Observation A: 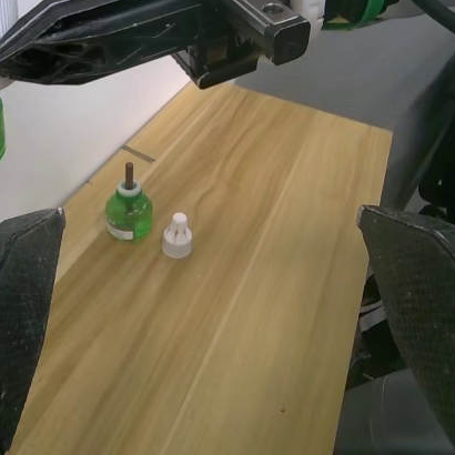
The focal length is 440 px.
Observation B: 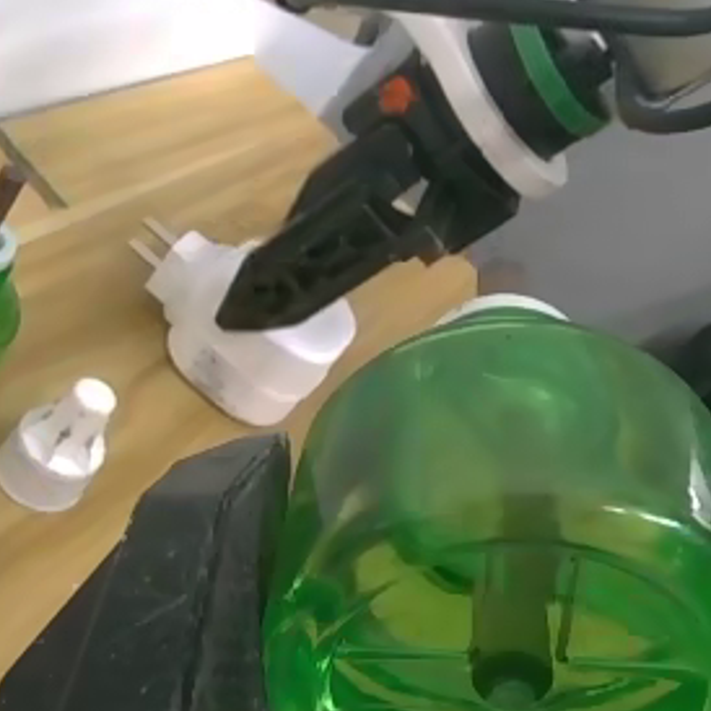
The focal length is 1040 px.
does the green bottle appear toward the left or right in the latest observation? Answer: Right
